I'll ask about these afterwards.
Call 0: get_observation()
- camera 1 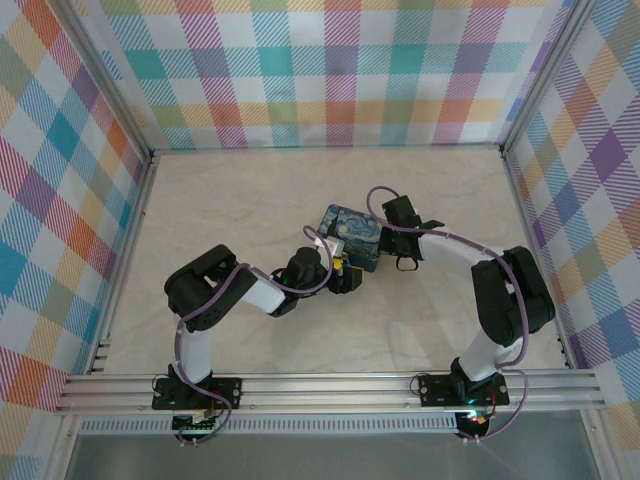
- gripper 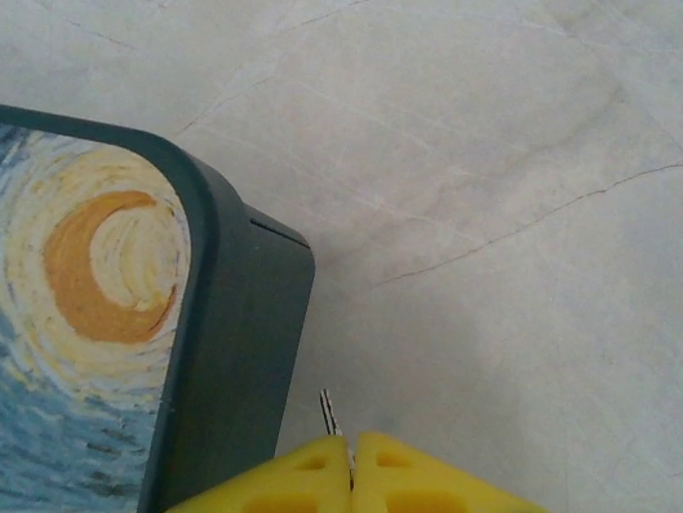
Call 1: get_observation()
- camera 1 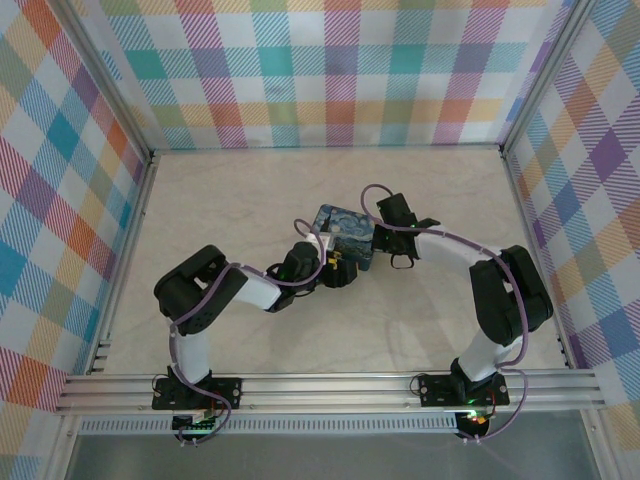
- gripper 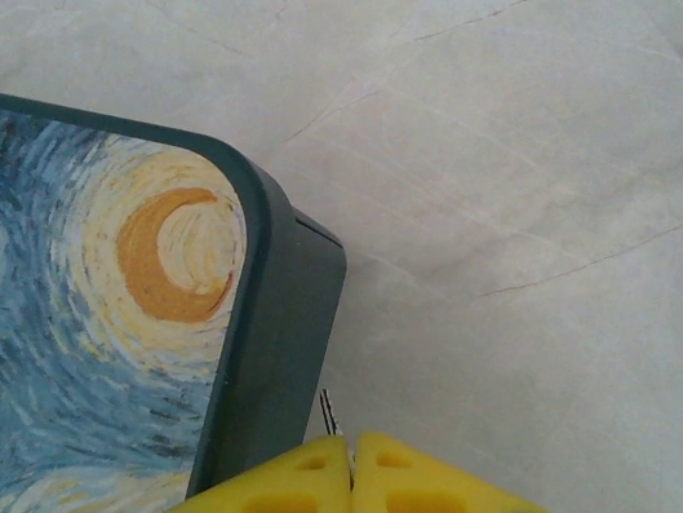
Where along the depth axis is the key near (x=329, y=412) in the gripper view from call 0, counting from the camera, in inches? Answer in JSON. {"value_in": 5.3}
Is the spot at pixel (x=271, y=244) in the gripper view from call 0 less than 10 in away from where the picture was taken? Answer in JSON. {"value": true}
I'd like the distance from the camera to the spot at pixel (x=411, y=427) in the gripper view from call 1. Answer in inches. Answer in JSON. {"value_in": 5.5}
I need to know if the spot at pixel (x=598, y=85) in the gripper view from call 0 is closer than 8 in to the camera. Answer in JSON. {"value": true}
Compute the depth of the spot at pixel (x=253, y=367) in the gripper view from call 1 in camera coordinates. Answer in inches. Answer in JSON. {"value_in": 3.2}
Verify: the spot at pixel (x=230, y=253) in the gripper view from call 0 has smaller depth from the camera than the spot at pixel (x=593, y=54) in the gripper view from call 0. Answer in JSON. {"value": true}
